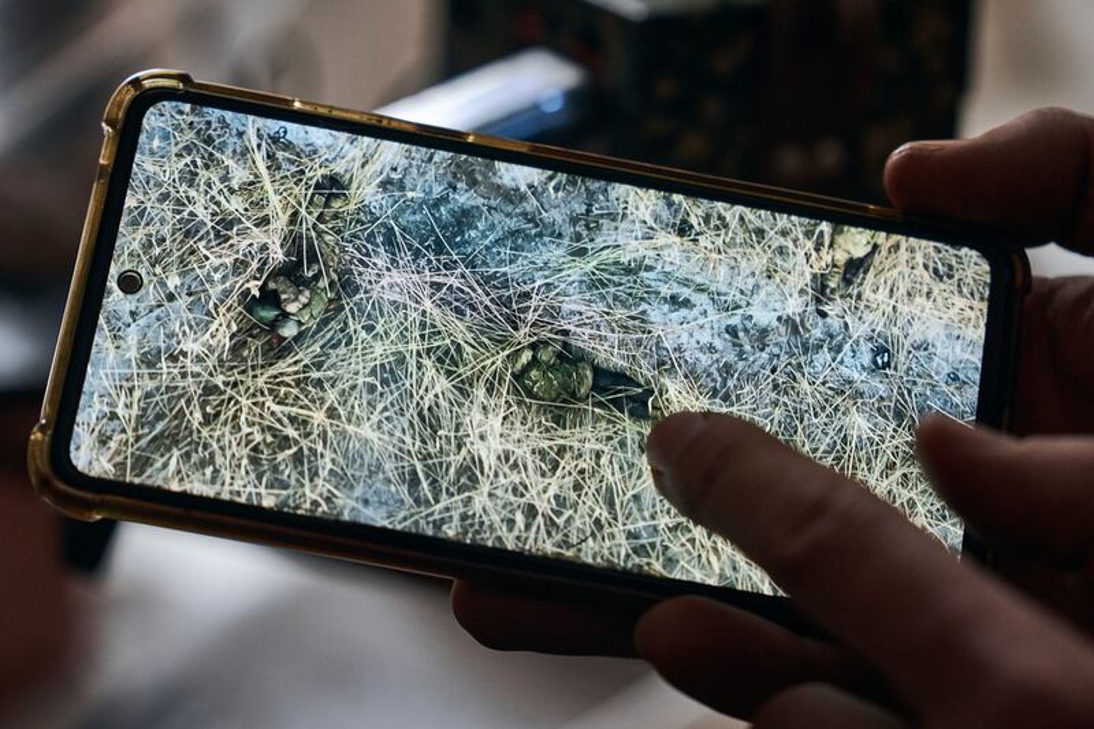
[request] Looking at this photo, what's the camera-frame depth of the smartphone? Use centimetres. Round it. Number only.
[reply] 23
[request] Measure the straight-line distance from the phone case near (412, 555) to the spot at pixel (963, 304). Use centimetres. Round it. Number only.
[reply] 11
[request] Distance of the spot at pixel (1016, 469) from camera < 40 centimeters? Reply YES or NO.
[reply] YES
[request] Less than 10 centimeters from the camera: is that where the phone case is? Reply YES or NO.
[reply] NO
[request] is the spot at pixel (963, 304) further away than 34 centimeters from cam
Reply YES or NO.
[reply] NO
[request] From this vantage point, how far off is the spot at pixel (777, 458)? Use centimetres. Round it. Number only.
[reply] 20
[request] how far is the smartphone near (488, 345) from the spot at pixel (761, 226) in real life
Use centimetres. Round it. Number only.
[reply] 5
